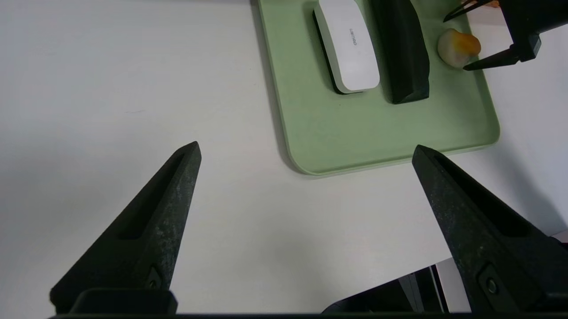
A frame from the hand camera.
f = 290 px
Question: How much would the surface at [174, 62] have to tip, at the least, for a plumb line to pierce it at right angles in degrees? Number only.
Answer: 0

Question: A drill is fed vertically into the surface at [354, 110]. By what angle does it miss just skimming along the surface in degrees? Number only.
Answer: 90

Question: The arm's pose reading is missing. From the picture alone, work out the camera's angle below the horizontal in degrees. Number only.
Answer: 66

